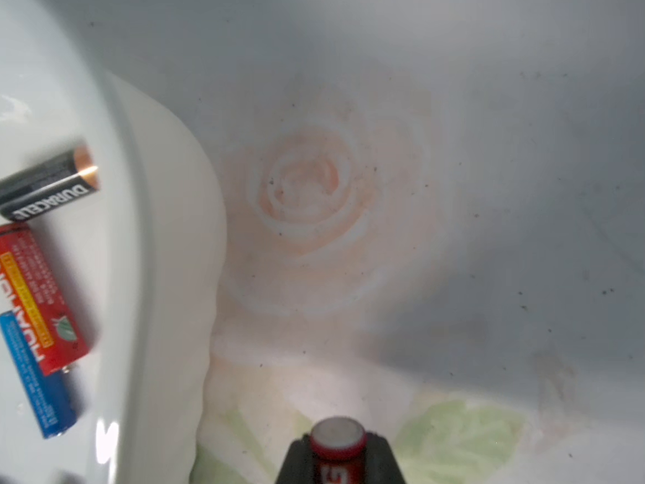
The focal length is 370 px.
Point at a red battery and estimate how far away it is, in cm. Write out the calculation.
Position in the image: (20, 268)
Edges: (0, 226), (67, 365)
Size in pixels = sqrt((67 - 0)^2 + (365 - 226)^2) = 154 px
True size ≈ 4.9 cm
Distance = focal length * true size / size in pixels = 370 * 4.9 / 154 = 11.8 cm
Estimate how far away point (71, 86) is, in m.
0.06
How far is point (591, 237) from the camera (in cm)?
11.3
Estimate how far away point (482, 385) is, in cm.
12.1
